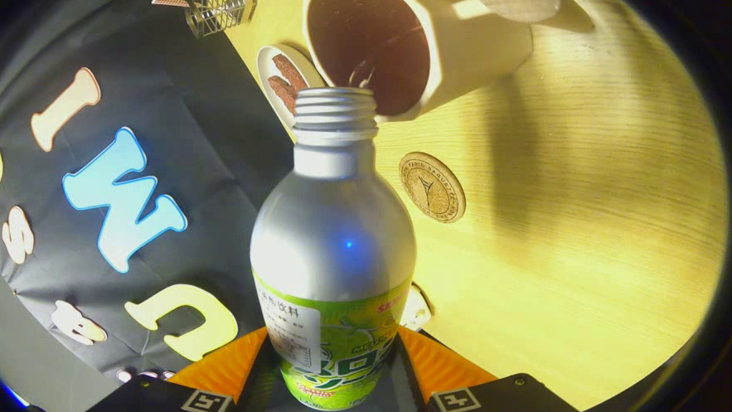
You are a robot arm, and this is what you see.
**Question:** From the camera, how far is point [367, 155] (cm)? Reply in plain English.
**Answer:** The scene depth at point [367, 155] is 8.6 cm.

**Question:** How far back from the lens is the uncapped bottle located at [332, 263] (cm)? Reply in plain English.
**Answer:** The depth of the uncapped bottle located at [332, 263] is 7.6 cm.

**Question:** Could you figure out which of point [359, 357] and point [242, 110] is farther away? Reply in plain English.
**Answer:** Between point [359, 357] and point [242, 110], the one lying at greater depth is point [242, 110].

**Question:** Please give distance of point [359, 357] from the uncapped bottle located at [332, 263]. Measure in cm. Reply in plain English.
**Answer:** The uncapped bottle located at [332, 263] lies at a distance from point [359, 357] of about 5.7 cm.

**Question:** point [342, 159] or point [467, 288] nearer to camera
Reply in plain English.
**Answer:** Between point [467, 288] and point [342, 159], the nearer to the camera turns out to be point [342, 159].

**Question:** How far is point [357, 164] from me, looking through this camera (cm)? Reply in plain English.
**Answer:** The estimated depth of point [357, 164] from the camera is 8.4 cm.

